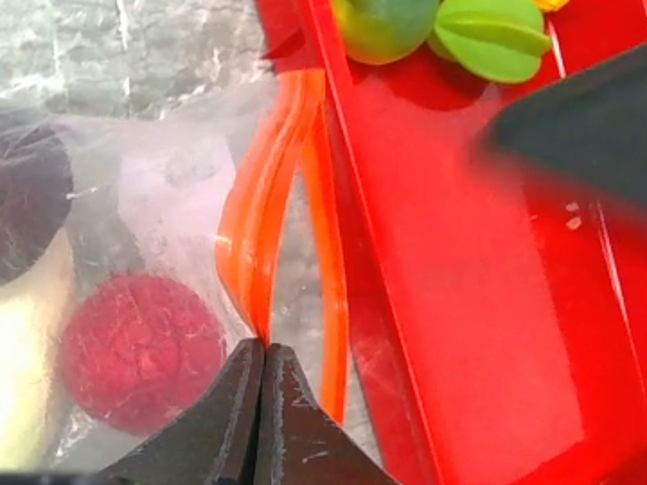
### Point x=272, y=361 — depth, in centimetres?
12.9

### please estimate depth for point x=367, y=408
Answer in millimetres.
423

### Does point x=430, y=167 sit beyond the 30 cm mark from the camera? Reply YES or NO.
YES.

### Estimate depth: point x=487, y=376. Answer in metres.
0.480

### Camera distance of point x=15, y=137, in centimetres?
30.6

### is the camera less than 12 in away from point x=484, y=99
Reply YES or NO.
NO.

